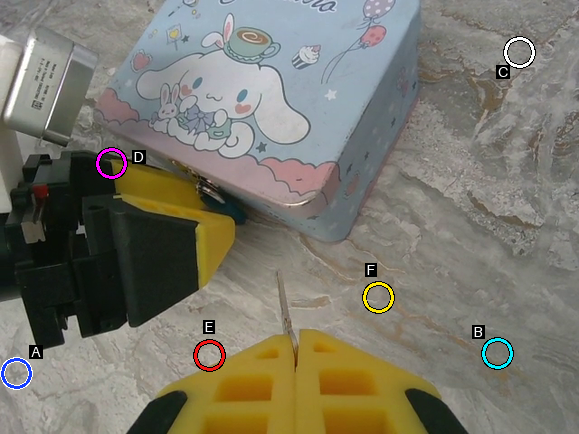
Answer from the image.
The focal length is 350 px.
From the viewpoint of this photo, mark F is 20 cm away.
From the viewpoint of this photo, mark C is 22 cm away.
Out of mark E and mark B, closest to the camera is mark B.
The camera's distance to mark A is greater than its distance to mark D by 8 cm.
